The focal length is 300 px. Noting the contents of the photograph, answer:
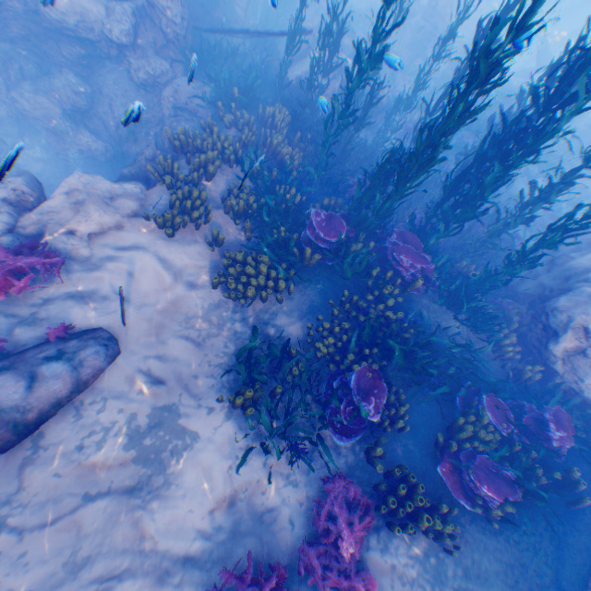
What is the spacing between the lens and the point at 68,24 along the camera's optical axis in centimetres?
1041

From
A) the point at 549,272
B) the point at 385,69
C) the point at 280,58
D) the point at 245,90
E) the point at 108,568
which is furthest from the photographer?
the point at 385,69

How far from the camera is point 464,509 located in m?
5.90

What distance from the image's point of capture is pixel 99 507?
4.62 metres

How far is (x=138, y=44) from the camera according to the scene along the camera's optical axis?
36.1 ft

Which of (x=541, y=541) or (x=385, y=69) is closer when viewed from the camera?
(x=541, y=541)

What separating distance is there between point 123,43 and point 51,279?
9.45 m

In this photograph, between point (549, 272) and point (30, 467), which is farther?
point (549, 272)

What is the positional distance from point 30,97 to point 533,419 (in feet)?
65.7

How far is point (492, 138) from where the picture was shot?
673 centimetres

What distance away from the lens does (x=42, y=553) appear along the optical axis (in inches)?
165

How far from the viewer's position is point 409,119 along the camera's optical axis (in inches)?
657

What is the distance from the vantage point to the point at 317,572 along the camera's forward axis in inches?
188

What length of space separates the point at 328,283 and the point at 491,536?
6.08 meters

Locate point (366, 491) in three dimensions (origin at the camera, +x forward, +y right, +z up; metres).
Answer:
(5.94, 1.42, -3.94)

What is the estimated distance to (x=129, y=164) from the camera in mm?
9195

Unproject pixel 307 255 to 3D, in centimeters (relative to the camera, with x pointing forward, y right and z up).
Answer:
(734, 29, 100)

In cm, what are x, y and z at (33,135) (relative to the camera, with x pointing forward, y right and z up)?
(1286, -1139, 697)

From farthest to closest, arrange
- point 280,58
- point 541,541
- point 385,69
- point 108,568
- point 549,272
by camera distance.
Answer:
point 385,69, point 280,58, point 549,272, point 541,541, point 108,568

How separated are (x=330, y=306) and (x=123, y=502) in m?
5.49

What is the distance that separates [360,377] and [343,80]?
1313cm

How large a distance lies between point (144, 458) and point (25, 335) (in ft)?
10.3

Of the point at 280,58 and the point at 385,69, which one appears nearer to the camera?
the point at 280,58
